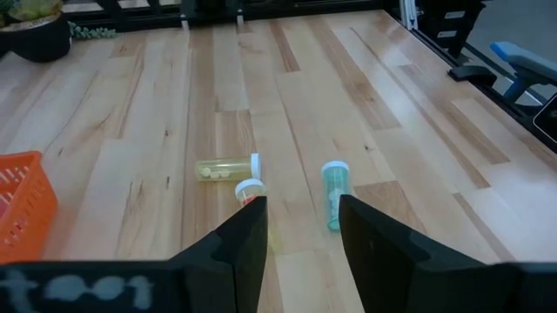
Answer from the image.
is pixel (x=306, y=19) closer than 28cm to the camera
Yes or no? no
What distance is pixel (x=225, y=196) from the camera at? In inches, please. 10.7
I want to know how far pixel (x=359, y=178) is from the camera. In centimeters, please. 28.4
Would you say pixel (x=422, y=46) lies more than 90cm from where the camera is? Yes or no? no
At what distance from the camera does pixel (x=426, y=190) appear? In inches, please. 10.7
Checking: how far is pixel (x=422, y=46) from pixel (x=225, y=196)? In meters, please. 0.430
